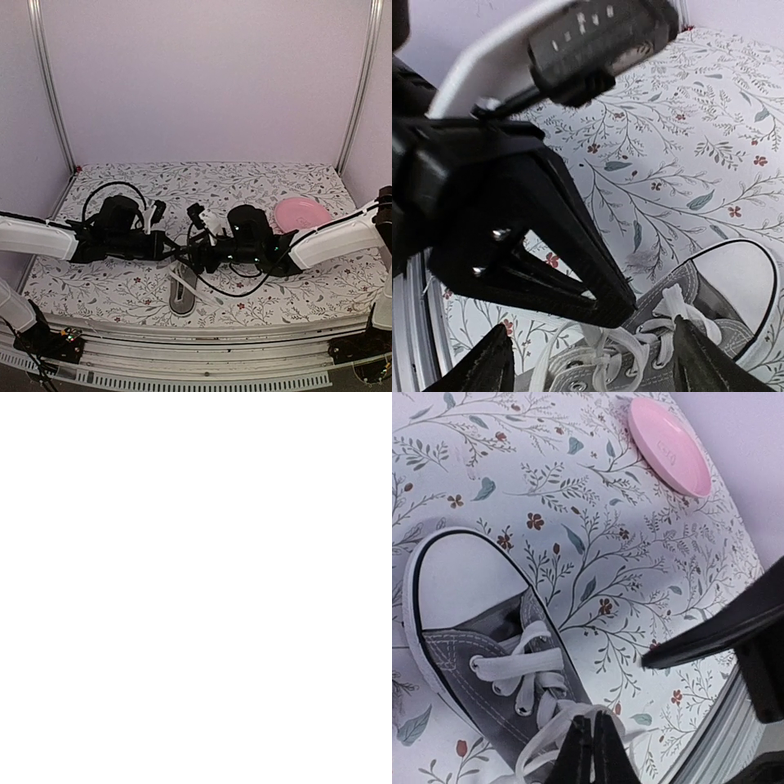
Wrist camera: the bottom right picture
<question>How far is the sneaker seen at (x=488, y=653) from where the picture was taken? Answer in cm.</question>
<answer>12.7 centimeters.</answer>
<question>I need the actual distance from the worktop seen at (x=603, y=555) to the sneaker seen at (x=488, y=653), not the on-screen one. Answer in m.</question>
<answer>Just about 0.162 meters.</answer>
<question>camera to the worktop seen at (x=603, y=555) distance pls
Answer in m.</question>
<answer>Maybe 0.263 meters.</answer>
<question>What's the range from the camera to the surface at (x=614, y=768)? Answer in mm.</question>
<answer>61 millimeters, roughly.</answer>
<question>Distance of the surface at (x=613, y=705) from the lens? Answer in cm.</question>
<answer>Around 22.2 centimeters.</answer>
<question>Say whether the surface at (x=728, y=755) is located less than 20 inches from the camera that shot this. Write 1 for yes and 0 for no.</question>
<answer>1</answer>
